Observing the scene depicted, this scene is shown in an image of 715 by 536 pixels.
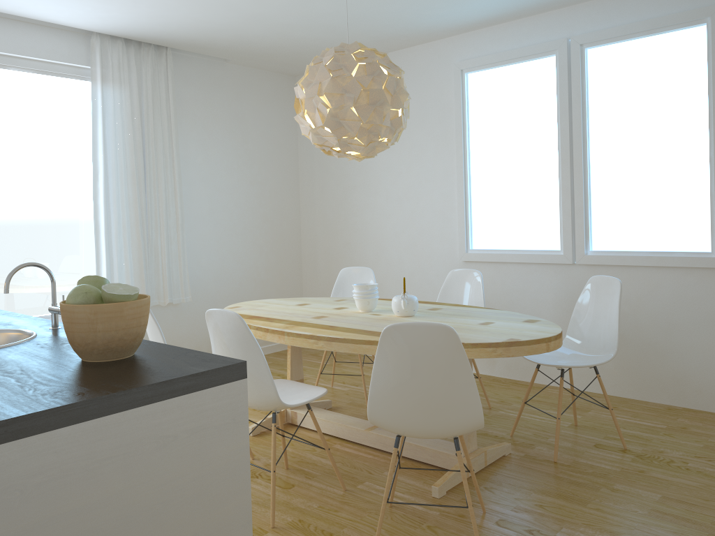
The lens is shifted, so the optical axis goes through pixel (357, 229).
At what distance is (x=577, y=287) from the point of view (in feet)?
14.3

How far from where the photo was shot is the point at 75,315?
4.63 ft

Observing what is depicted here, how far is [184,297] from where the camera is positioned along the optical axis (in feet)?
16.8

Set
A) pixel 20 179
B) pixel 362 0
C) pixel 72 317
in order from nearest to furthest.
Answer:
pixel 72 317 → pixel 362 0 → pixel 20 179

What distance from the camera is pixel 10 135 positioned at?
430 cm

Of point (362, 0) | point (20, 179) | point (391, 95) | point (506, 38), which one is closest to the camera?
point (391, 95)

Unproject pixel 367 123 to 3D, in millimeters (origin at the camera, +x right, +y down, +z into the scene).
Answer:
(52, -540, 3151)

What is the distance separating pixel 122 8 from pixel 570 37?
306 centimetres

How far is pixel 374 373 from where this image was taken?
226cm

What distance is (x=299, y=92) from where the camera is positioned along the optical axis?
3.28m

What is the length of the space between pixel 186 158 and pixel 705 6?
3941mm

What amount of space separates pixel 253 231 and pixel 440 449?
321cm

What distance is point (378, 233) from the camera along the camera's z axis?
555 cm

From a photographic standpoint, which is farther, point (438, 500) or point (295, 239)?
point (295, 239)

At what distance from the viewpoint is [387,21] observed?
453 centimetres

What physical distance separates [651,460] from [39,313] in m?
4.03

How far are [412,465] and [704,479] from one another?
136 centimetres

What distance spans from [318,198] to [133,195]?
185 cm

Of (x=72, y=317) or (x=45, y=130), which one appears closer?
(x=72, y=317)

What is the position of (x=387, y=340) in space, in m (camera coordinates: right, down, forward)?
(0.11, 0.39, 2.19)

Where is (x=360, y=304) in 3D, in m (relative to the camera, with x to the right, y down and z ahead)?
(0.02, 0.43, 3.53)

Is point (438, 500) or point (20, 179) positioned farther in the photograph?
point (20, 179)

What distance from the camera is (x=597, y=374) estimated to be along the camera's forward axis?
3.31m
